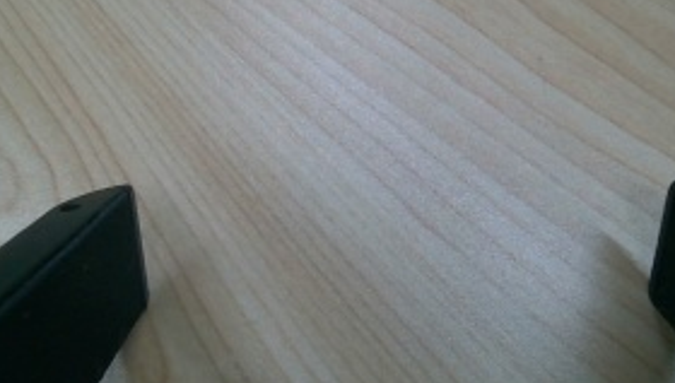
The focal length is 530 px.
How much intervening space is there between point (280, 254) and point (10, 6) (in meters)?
0.095

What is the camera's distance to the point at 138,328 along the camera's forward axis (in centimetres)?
9.5

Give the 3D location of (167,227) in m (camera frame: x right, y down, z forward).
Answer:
(-0.033, 0.007, 0.103)

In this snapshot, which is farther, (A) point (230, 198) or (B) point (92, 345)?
(A) point (230, 198)

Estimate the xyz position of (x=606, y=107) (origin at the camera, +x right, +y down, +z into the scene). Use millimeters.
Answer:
(59, -19, 112)

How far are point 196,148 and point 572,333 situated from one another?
8.1 cm

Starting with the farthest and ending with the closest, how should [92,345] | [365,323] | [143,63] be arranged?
[143,63] → [365,323] → [92,345]

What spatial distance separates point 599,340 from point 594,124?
0.150 ft

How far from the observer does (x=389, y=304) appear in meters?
0.096

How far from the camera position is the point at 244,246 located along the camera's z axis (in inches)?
3.99

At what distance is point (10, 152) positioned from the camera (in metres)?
0.111

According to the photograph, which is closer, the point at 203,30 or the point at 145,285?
the point at 145,285

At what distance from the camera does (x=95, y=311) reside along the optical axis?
71 millimetres

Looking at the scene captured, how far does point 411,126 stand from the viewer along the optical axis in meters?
0.112

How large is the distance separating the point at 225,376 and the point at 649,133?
0.098 metres

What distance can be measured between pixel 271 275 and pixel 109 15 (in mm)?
77

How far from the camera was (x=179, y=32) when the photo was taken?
0.123 meters

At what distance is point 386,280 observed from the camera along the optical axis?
9.8cm

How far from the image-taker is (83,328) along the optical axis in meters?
0.069

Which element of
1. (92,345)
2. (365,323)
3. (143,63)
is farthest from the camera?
(143,63)

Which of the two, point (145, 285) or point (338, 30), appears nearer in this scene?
point (145, 285)

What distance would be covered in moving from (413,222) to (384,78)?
0.035m

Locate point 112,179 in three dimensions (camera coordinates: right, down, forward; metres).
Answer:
(-0.046, -0.003, 0.108)
